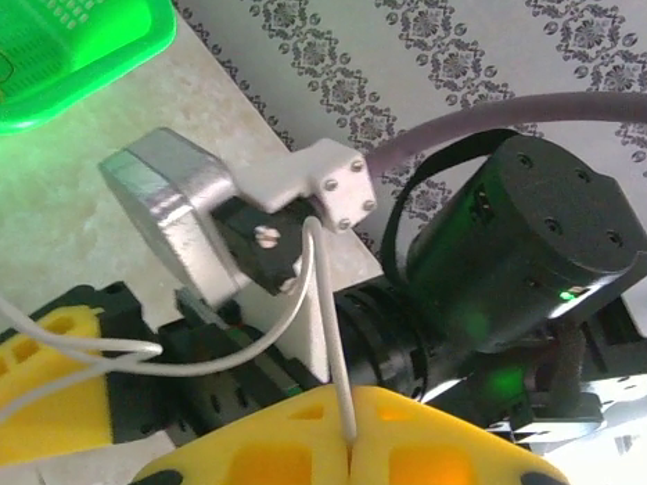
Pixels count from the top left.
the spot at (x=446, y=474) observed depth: 7.3 cm
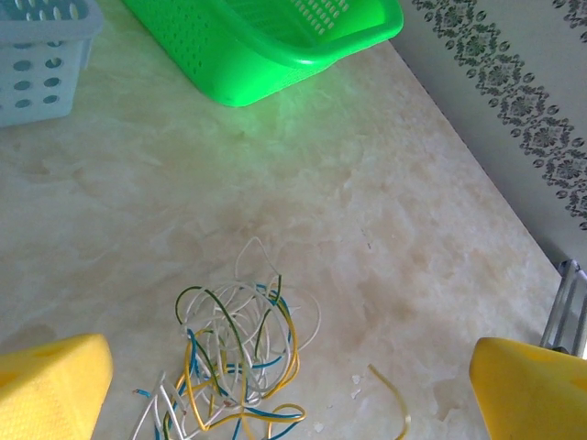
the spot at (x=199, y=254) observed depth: 24.5 cm
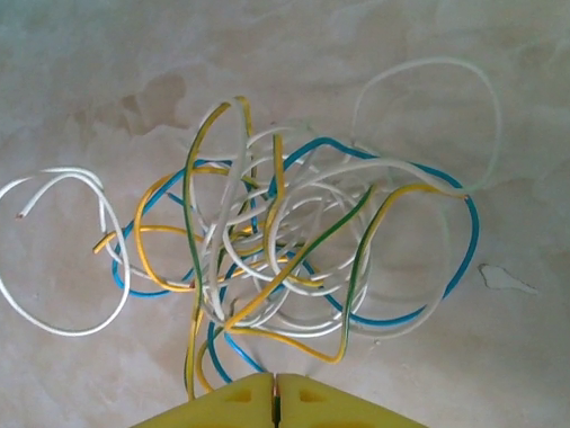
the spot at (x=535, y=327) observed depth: 12.9 cm
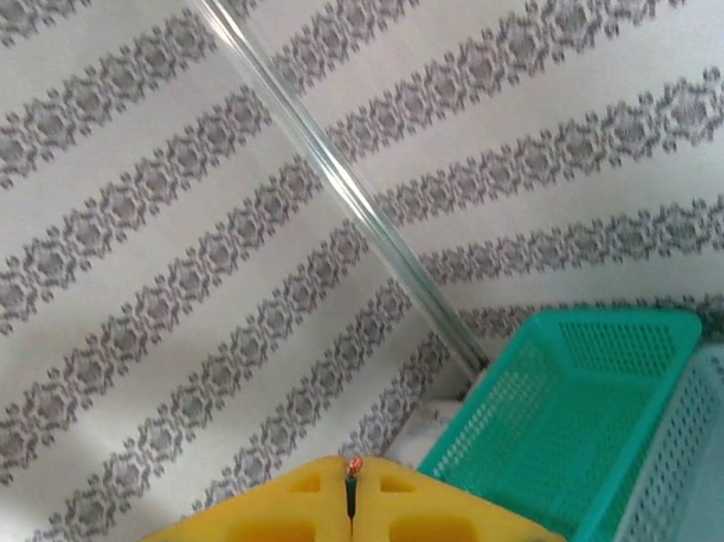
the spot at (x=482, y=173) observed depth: 75.0 cm
